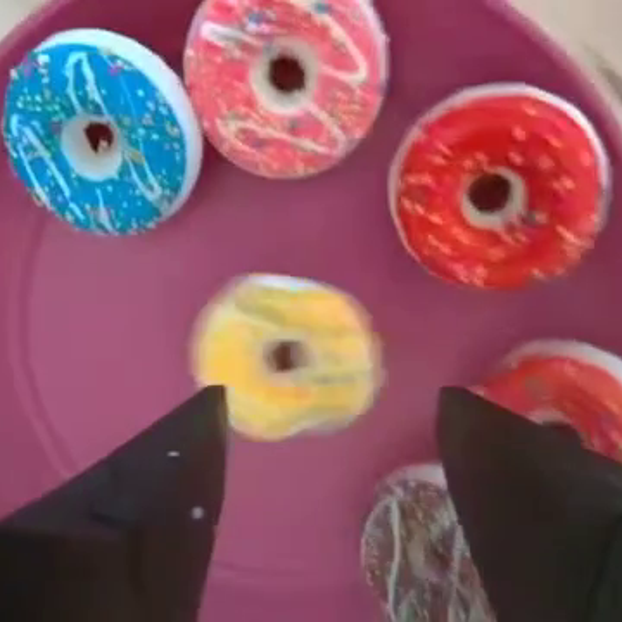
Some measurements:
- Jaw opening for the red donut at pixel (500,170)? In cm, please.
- About 4.7 cm.
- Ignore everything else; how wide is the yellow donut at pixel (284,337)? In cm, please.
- It's about 4.7 cm across.
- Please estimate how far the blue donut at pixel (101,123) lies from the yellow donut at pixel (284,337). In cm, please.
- My estimate is 6.7 cm.
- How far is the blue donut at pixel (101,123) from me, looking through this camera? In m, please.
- It's about 0.131 m away.
